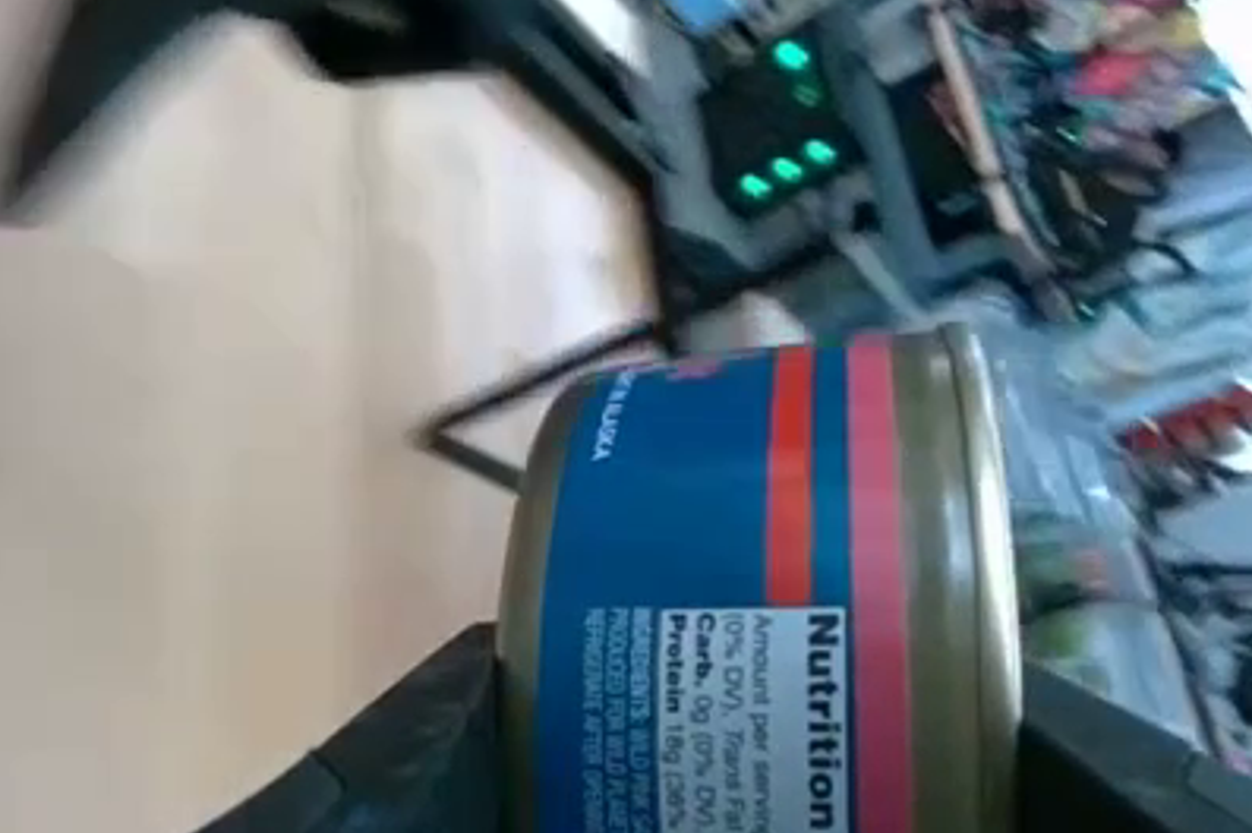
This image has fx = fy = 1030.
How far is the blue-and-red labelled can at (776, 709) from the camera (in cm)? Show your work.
True size ≈ 4.2 cm
Edges: (505, 719), (1016, 701)
Size in the image = sqrt((1016 - 505)^2 + (719 - 701)^2) = 511 px
Depth = focal length * true size / size in the image = 1030 * 4.2 / 511 = 8.5 cm
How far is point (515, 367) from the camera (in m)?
0.478
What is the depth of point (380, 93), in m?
0.460
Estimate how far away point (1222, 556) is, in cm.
343.9
